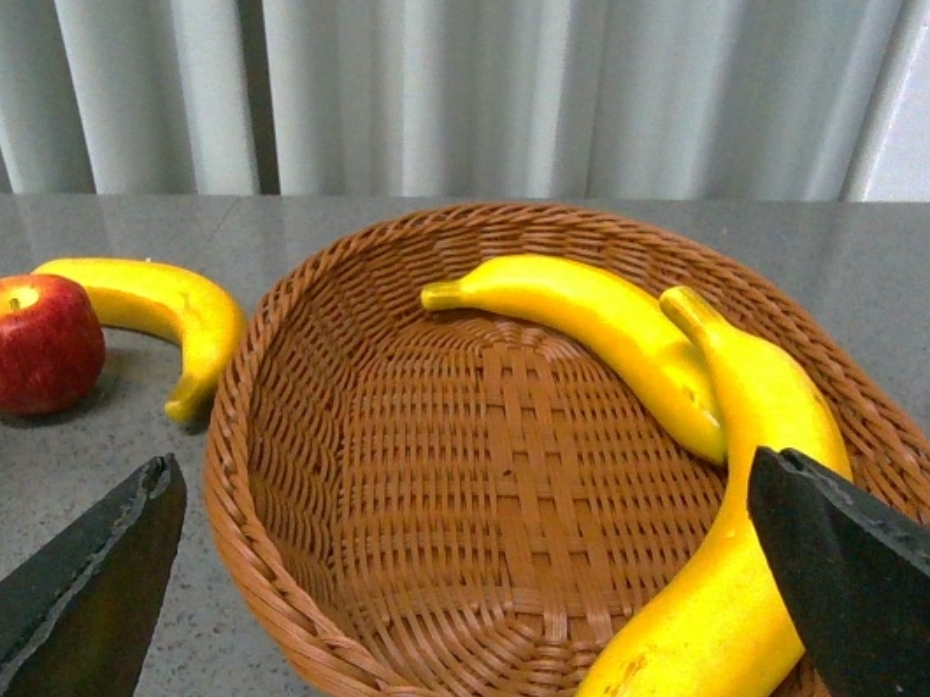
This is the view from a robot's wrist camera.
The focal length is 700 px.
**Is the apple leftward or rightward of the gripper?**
For the apple, it's left.

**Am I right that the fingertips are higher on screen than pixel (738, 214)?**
No.

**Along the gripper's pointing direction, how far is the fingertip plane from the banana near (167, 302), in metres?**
Still 0.268 m.

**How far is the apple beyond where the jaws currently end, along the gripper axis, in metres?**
0.207 m from the fingertips.

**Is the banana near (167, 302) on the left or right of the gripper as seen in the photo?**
Left!

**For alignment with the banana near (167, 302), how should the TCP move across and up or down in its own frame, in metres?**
You'd move 0.134 m to the left and 0.123 m down.

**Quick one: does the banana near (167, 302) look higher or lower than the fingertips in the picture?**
The banana near (167, 302) is higher in the picture.

